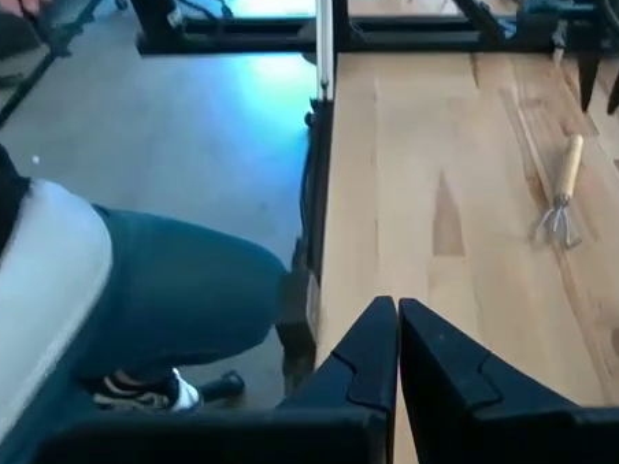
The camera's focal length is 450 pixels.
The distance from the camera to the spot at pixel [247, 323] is 67.0 centimeters.
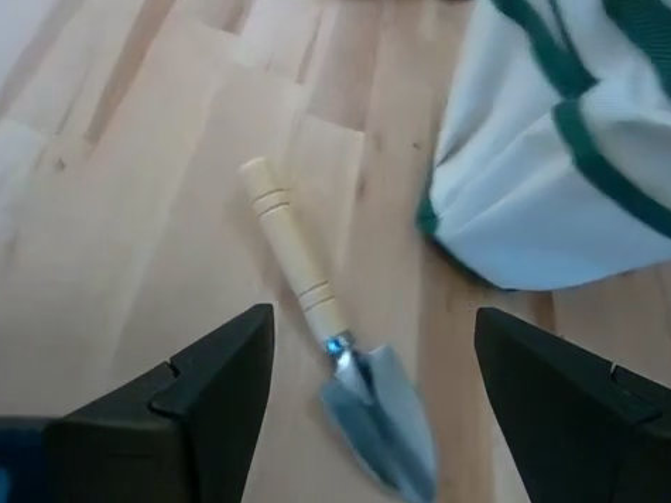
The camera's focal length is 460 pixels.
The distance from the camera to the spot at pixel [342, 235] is 24.9 centimeters.
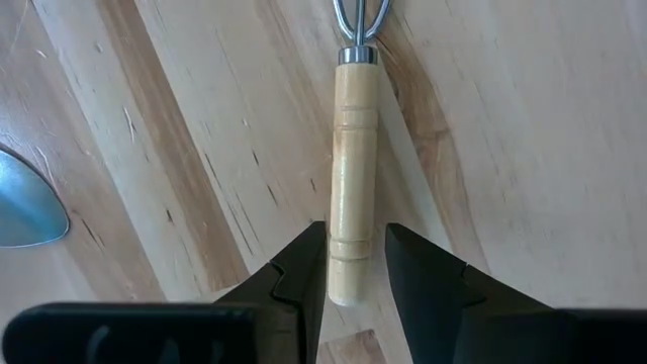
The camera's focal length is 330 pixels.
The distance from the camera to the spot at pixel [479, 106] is 13.0 centimeters.
